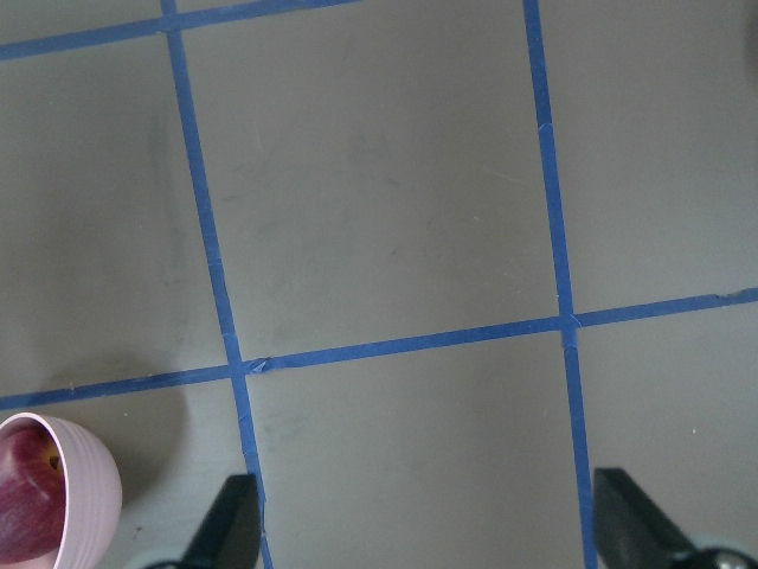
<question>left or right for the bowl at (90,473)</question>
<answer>left</answer>
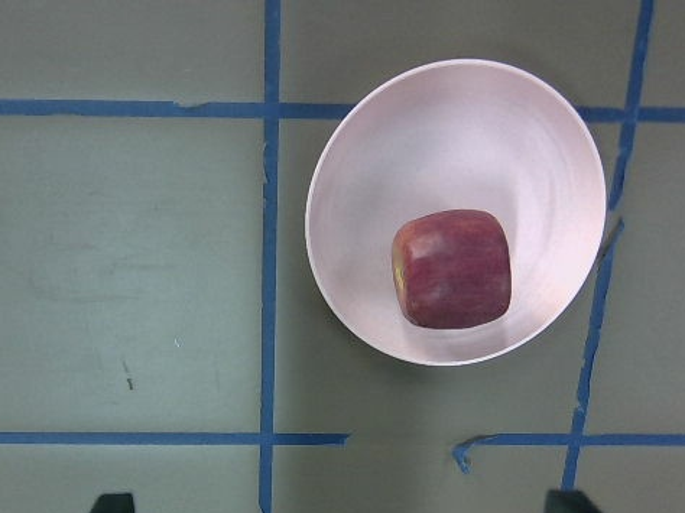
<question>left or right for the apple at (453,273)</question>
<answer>right</answer>
